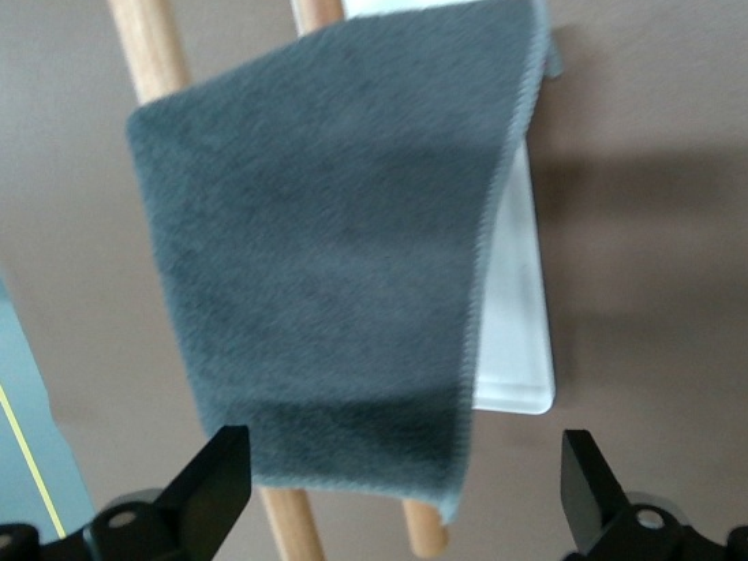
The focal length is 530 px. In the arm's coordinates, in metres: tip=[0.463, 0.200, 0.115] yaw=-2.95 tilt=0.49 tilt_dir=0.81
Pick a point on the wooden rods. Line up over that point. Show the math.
Wooden rods: at (130, 2)
Where the gripper would land: (407, 439)
Gap right in the picture: about -0.077 m
Gap up in the picture: about 0.127 m
Picture right, in the arm's axes = (cos(yaw), sin(yaw)) = (cos(-2.95), sin(-2.95)) = (-0.982, -0.190)
Picture up, in the arm's axes = (-sin(yaw), cos(yaw)) = (0.190, -0.982)
Move = gap right * picture right + gap up * picture up = -0.077 * (-0.982, -0.190) + 0.127 * (0.190, -0.982) = (0.100, -0.110) m
New position = tip + move = (0.463, 0.200) + (0.100, -0.110) = (0.563, 0.090) m
Length of the move = sqrt(0.100^2 + (-0.110)^2) = 0.149 m
Lined up already (within 0.02 m)? 0.149 >= 0.02, so no
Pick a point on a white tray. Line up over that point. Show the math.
White tray: at (519, 317)
Where the gripper would land: (407, 439)
Gap right in the picture: about 0.003 m
Gap up in the picture: about -0.019 m, ignoring height (the point only appears above the landing spot because of the viewpoint)
Picture right, in the arm's axes = (cos(yaw), sin(yaw)) = (cos(-2.95), sin(-2.95)) = (-0.982, -0.190)
Picture up, in the arm's axes = (-sin(yaw), cos(yaw)) = (0.190, -0.982)
Move = gap right * picture right + gap up * picture up = 0.003 * (-0.982, -0.190) + (-0.019) * (0.190, -0.982) = (-0.007, 0.018) m
New position = tip + move = (0.463, 0.200) + (-0.007, 0.018) = (0.456, 0.218) m
Length of the move = sqrt((-0.007)^2 + 0.018^2) = 0.019 m
Lined up already (within 0.02 m)? 0.019 < 0.02, so yes
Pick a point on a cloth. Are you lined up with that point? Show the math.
Cloth: at (329, 235)
Where the gripper would land: (407, 439)
Gap right in the picture: about -0.027 m
Gap up in the picture: about 0.062 m
Picture right, in the arm's axes = (cos(yaw), sin(yaw)) = (cos(-2.95), sin(-2.95)) = (-0.982, -0.190)
Picture up, in the arm's axes = (-sin(yaw), cos(yaw)) = (0.190, -0.982)
Move = gap right * picture right + gap up * picture up = -0.027 * (-0.982, -0.190) + 0.062 * (0.190, -0.982) = (0.038, -0.056) m
New position = tip + move = (0.463, 0.200) + (0.038, -0.056) = (0.501, 0.144) m
Length of the move = sqrt(0.038^2 + (-0.056)^2) = 0.068 m
Lined up (within 0.02 m)? 0.068 >= 0.02, so no
